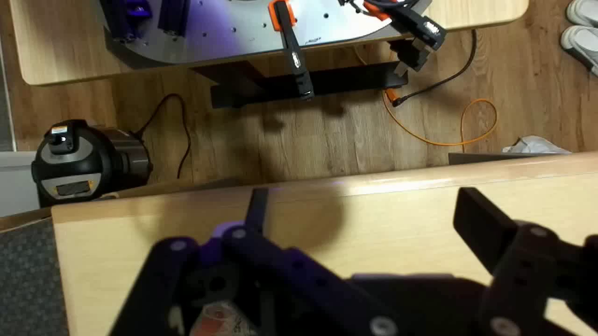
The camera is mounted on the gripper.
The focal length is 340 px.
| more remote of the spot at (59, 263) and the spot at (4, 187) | The spot at (4, 187) |
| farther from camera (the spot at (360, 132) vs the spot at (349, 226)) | The spot at (360, 132) |
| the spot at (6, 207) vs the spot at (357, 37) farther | The spot at (6, 207) |
